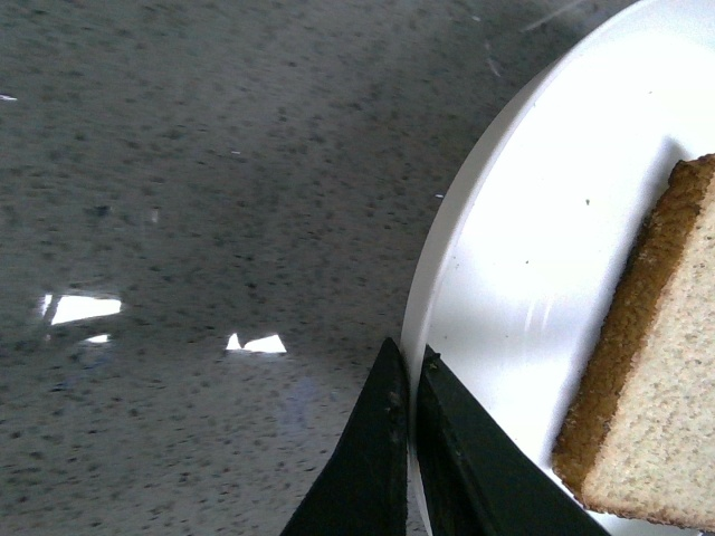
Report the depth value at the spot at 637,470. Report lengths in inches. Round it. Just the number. 4
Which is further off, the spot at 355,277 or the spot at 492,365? spot at 355,277
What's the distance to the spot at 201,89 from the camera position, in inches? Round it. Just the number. 5
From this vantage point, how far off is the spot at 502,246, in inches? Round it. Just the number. 4
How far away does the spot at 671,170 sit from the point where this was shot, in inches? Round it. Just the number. 5
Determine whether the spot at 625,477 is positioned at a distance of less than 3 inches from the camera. No.
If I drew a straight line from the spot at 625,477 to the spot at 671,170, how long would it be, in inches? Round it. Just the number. 4
